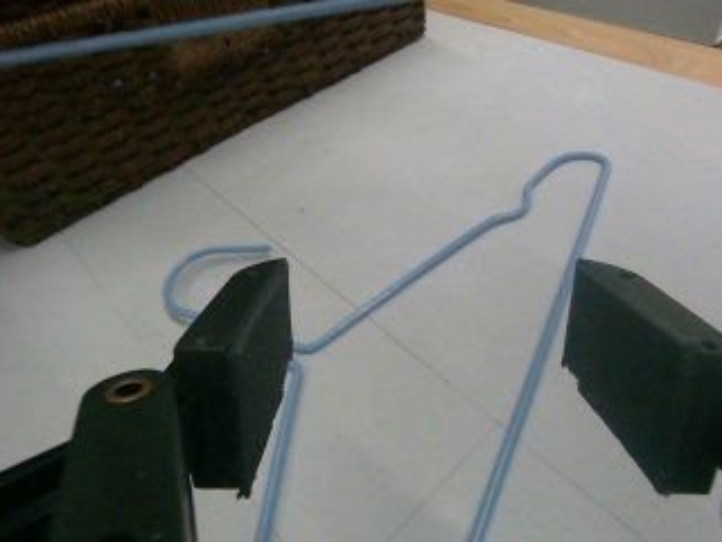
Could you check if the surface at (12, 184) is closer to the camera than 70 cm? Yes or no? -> yes
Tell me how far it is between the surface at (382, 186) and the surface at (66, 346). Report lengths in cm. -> 20.1 cm
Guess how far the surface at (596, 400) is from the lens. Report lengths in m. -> 0.091 m
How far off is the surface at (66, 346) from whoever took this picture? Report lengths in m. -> 0.268 m
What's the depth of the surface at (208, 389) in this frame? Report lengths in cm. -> 7.2 cm
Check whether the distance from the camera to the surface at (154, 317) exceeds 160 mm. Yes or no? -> yes
